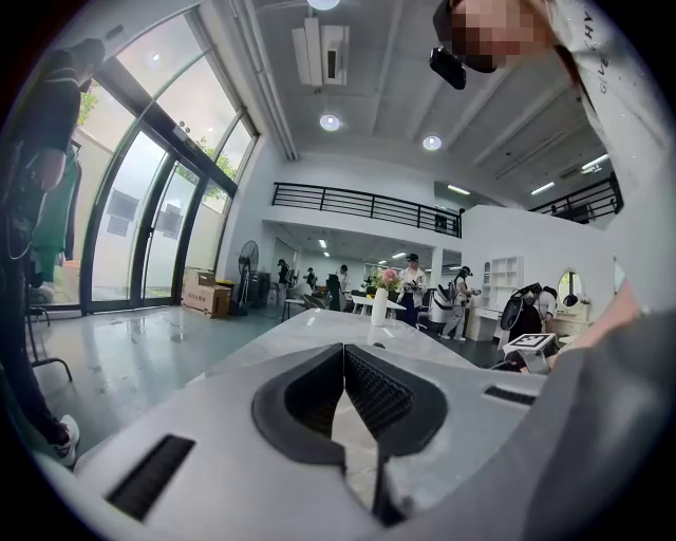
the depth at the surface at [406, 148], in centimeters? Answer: 438.3 cm
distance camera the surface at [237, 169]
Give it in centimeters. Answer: 301.6 cm
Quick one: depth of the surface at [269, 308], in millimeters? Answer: 3702 mm
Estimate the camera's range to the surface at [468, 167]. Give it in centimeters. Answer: 435.9 cm
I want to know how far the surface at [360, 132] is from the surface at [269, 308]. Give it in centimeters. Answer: 597.0 cm
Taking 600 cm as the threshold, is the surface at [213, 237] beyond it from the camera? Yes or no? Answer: No
